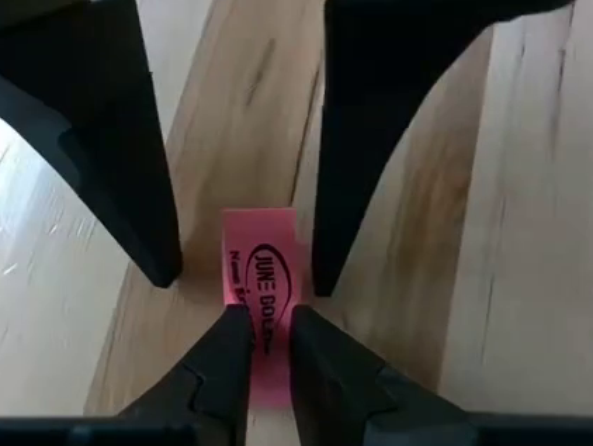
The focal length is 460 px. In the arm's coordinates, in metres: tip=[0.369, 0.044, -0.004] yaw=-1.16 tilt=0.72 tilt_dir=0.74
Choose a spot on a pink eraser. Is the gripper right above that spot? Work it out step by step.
Pink eraser: pixel (257, 275)
Where the gripper would land: (279, 333)
Gap right in the picture ~ -0.005 m
Gap up in the picture ~ 0.015 m
Picture right, in the arm's axes = (cos(yaw), sin(yaw)) = (cos(-1.16), sin(-1.16)) = (0.399, -0.917)
Picture up, in the arm's axes = (-sin(yaw), cos(yaw)) = (0.917, 0.399)
Move = gap right * picture right + gap up * picture up = -0.005 * (0.399, -0.917) + 0.015 * (0.917, 0.399) = (0.012, 0.011) m
Target = tip + move = (0.369, 0.044) + (0.012, 0.011) = (0.381, 0.055) m
Distance to move = sqrt(0.012**2 + 0.011**2) = 0.016 m
Lined up (within 0.02 m)? 0.016 < 0.02, so yes
